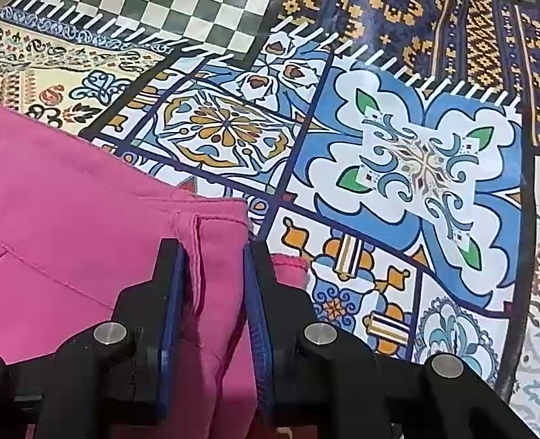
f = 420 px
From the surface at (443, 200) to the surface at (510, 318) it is 7.2 cm.
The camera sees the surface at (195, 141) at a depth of 17.1 cm.
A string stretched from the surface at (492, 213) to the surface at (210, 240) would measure 15.5 cm.
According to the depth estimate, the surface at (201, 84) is 20.5 cm from the camera.
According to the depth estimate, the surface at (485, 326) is 17.4 cm from the camera.
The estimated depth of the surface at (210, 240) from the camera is 12.6 cm.
